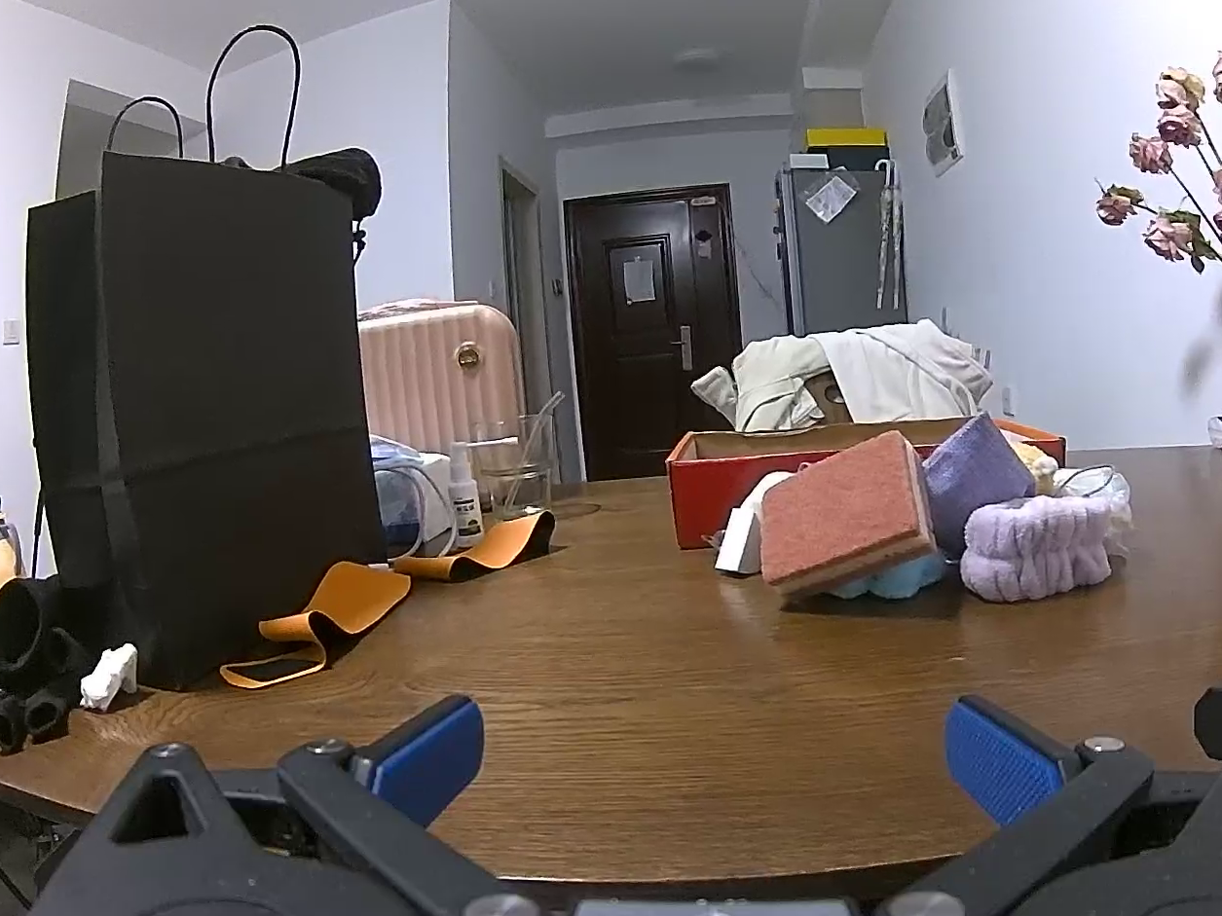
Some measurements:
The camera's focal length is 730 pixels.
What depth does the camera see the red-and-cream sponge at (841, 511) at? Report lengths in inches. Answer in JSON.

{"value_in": 16.1}

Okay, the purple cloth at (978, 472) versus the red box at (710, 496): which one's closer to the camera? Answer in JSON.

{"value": "purple cloth"}

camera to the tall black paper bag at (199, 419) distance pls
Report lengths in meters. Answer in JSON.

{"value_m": 0.361}

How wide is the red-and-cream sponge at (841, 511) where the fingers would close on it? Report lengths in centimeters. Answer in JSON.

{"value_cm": 10.3}

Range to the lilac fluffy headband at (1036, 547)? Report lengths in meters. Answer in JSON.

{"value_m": 0.392}

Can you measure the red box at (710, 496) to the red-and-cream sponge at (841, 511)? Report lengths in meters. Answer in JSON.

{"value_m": 0.177}

